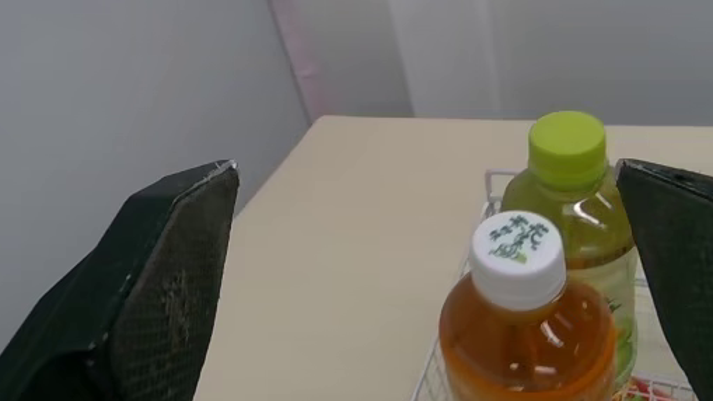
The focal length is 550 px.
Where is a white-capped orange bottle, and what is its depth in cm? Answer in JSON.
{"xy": [527, 337], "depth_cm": 18.5}
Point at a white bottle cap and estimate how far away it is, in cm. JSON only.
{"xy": [517, 262], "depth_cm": 17.2}
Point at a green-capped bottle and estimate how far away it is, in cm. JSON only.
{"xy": [568, 182], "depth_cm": 22.2}
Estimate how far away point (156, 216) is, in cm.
7.1
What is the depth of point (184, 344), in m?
0.07
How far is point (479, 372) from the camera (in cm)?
18.8
